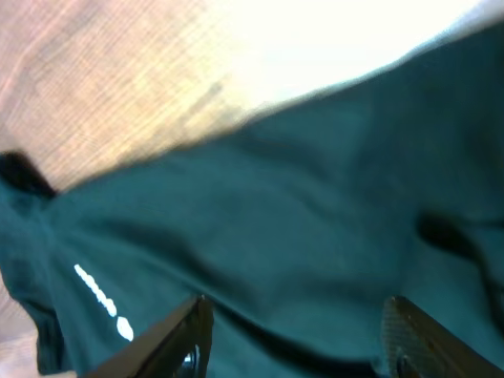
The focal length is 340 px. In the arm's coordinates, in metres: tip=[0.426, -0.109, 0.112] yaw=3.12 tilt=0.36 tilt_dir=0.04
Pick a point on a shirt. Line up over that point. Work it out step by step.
Shirt: pixel (331, 189)
Spot straight below the gripper: (369, 166)
Gap right in the image: about -0.021 m
Gap up in the image: about -0.018 m
Image right, in the arm's axes = (cos(yaw), sin(yaw)) = (cos(3.12), sin(3.12)) = (-1.000, 0.022)
Image up, in the arm's axes = (-sin(yaw), cos(yaw)) = (-0.022, -1.000)
Move = gap right * image right + gap up * image up = -0.021 * (-1.000, 0.022) + (-0.018) * (-0.022, -1.000) = (0.021, 0.018) m
Goal = tip + move = (0.426, -0.109) + (0.021, 0.018) = (0.447, -0.091) m
Length of the move = sqrt(0.021^2 + 0.018^2) = 0.028 m
Lined up already (within 0.02 m)? 0.028 >= 0.02, so no
